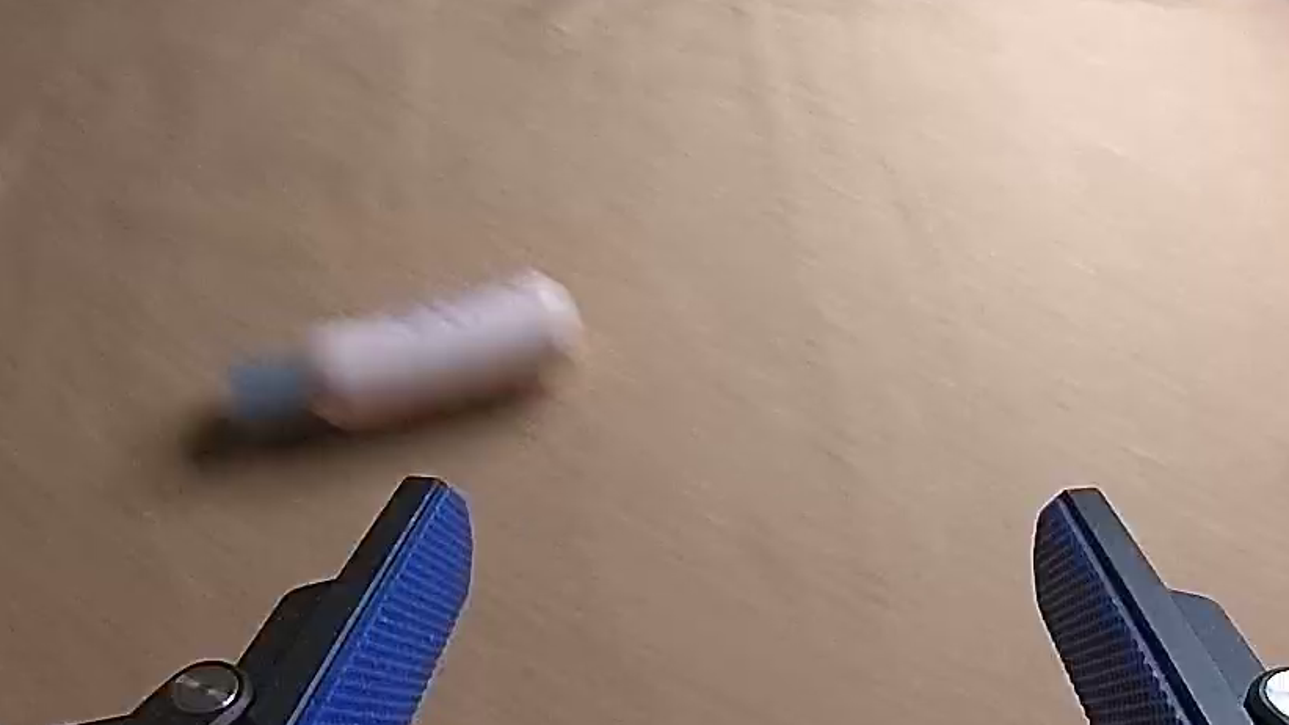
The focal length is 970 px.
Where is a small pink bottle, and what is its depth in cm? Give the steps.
Pixel: (464, 350)
Endpoints: (391, 310), (418, 418)
Size in the image = √((418 - 391)² + (418 - 310)²) = 111 px
True size ≈ 2.2 cm
Distance = focal length · true size / size in the image = 970 · 2.2 / 111 = 19.2 cm
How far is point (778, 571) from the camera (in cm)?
19.4
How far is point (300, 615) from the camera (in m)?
0.09
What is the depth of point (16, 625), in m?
0.14
